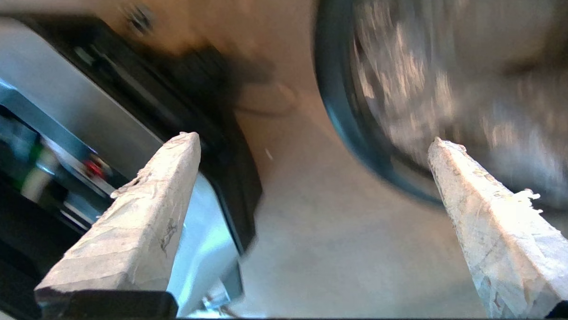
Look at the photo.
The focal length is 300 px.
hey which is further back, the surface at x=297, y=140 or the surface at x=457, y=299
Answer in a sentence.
It would be the surface at x=457, y=299.
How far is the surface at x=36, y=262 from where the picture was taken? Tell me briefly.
About 296 mm from the camera.
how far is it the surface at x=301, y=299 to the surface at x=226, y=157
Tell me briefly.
Somewhere around 594 mm.
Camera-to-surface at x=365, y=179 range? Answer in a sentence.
The surface at x=365, y=179 sits about 586 mm away.
